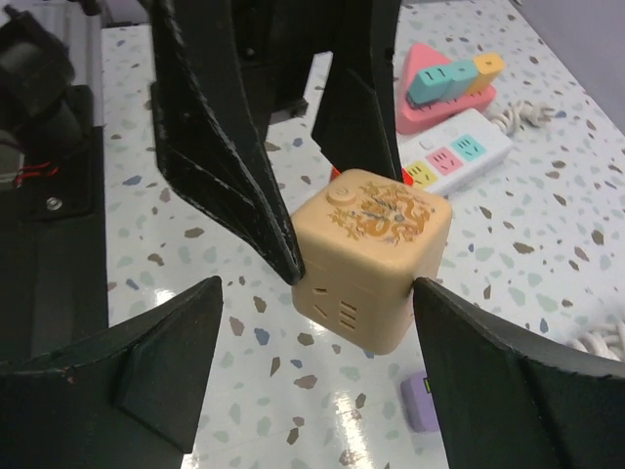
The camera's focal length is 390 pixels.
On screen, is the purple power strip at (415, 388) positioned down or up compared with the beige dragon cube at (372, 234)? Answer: down
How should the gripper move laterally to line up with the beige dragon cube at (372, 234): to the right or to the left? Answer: right
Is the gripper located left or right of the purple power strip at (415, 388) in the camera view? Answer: left
